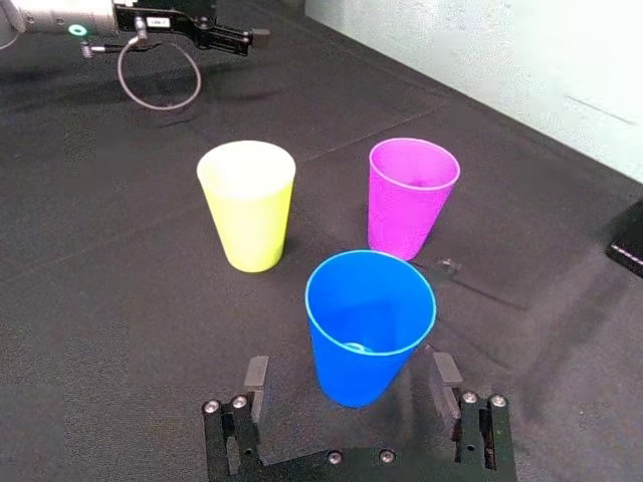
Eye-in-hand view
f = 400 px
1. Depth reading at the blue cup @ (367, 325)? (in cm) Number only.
25.4
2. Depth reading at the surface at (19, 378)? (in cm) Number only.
23.5
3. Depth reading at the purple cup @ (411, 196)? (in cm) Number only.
26.4
